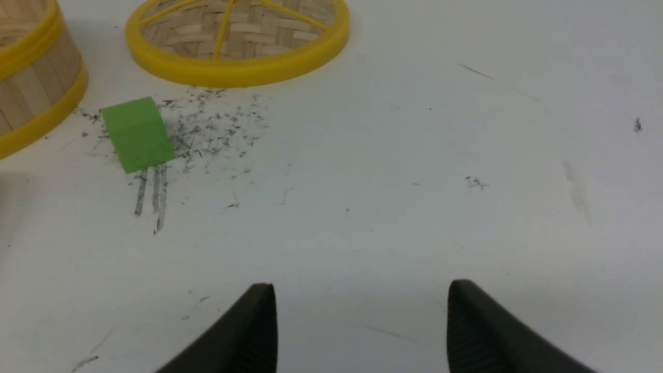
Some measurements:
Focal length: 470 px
**Question:** Taking the green cube near (137, 134) as the fixed target, in which direction, right or left, must the flat woven lid travel within the frame?
**Answer:** left

**Question:** Answer up or down. In the frame, which way is the flat woven lid from the green cube near (137, 134)?
**Answer:** up

**Question:** In this gripper camera view, is the green cube near (137, 134) too wide to fit between fingers that open to 0.02m?
**Answer:** yes

